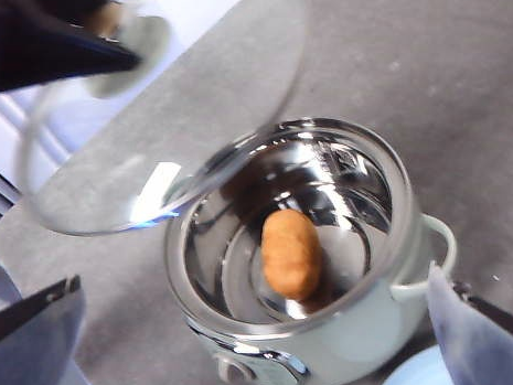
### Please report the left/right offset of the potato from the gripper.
Right by 3.0cm.

